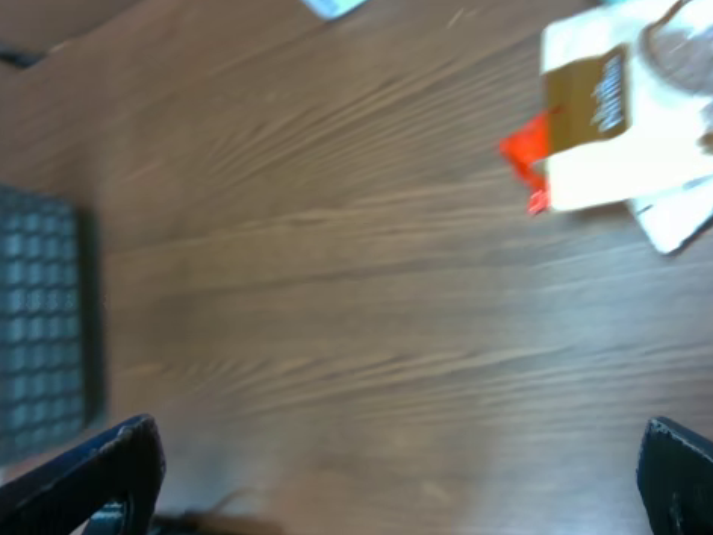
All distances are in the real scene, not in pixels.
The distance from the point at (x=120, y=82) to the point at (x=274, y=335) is 492 millimeters.
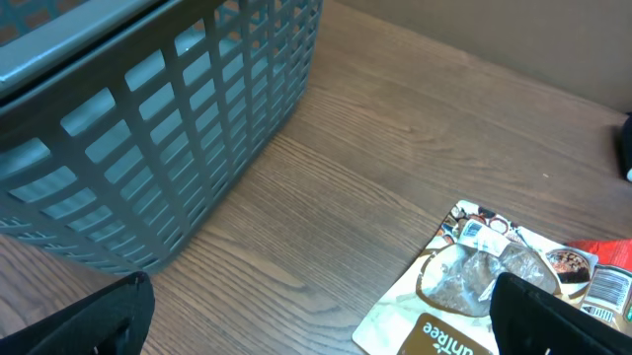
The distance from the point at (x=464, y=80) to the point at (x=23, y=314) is 677 millimeters.
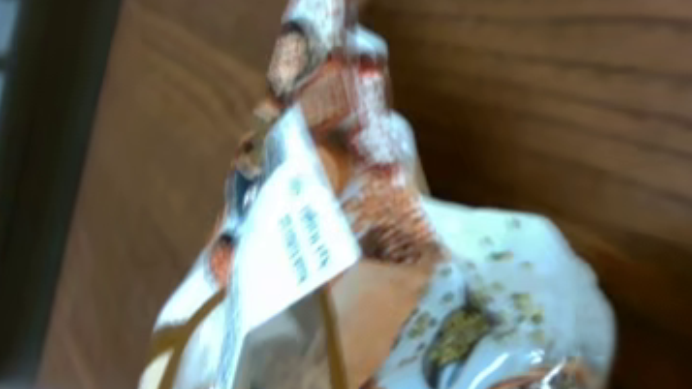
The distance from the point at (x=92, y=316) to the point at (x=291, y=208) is 240 millimeters.
